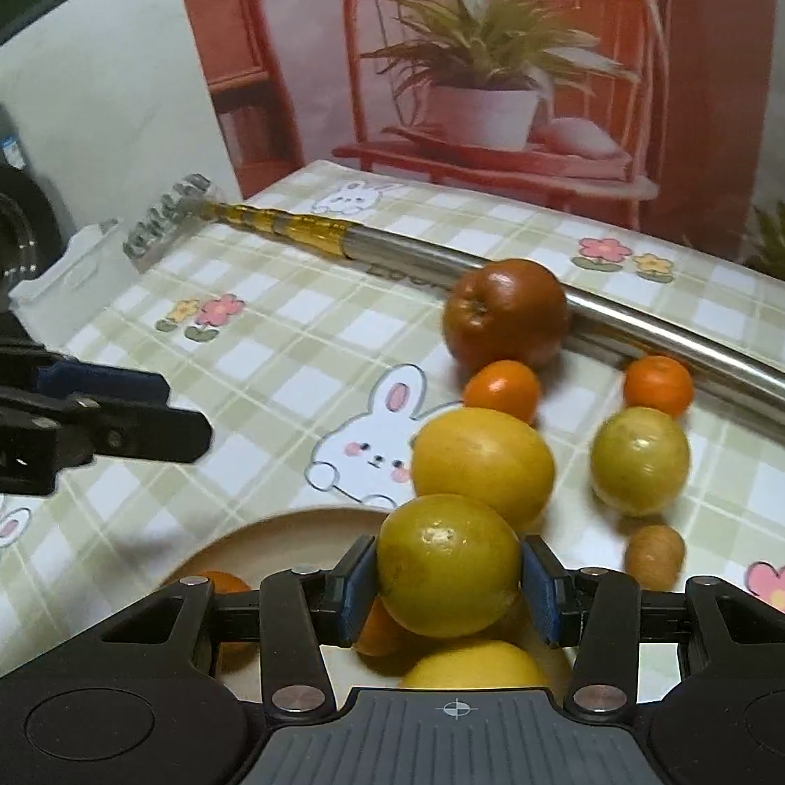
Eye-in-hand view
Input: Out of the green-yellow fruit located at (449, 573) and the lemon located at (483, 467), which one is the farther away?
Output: the lemon
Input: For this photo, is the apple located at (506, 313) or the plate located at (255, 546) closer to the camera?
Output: the plate
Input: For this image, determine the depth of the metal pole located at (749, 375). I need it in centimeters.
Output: 23.6 centimeters
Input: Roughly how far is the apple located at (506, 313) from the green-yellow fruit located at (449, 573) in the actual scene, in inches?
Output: 6.1 inches
